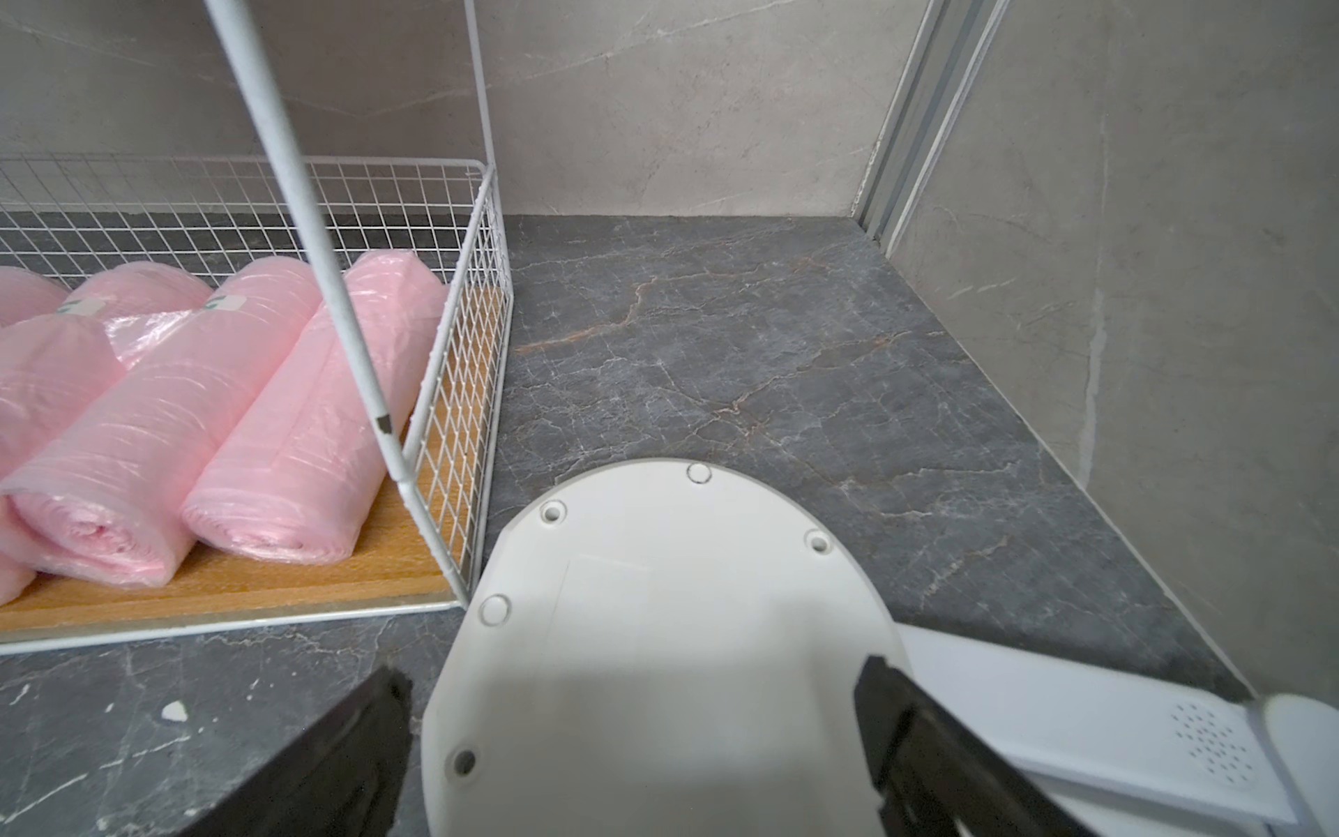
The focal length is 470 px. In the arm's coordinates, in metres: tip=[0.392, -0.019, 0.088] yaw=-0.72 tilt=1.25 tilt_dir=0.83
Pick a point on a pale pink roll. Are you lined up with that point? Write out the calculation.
Pale pink roll: pixel (281, 498)
Where the gripper would land if lowered vertically: (640, 723)
Gap right in the picture ≈ -0.117 m
Gap up in the picture ≈ 0.059 m
Picture right, in the arm's axes = (cos(yaw), sin(yaw)) = (cos(-0.72), sin(-0.72)) = (0.752, -0.659)
Picture up, in the arm's axes = (-sin(yaw), cos(yaw)) = (0.659, 0.752)
Move = gap right · picture right + gap up · picture up = -0.117 · (0.752, -0.659) + 0.059 · (0.659, 0.752) = (-0.049, 0.121) m
Goal = tip + move = (0.392, -0.019) + (-0.049, 0.121) = (0.343, 0.102) m
Length of the move = √((-0.049)² + 0.121²) = 0.131 m
Lined up (within 0.02 m)? 0.131 ≥ 0.02, so no
